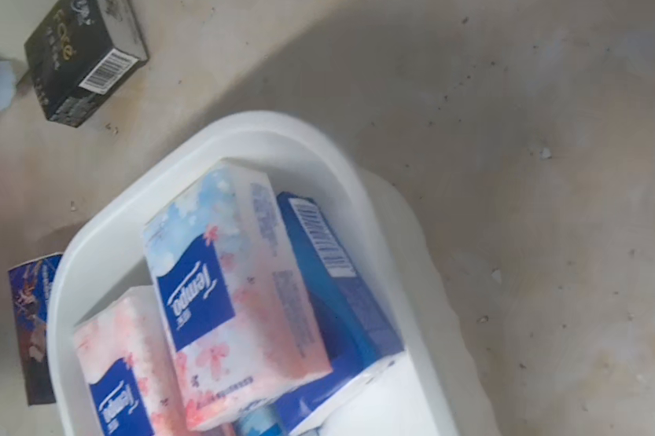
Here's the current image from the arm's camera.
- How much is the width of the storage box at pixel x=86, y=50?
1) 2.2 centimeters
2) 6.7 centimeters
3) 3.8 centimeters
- 2
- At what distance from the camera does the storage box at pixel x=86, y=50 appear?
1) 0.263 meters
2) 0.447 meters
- 1
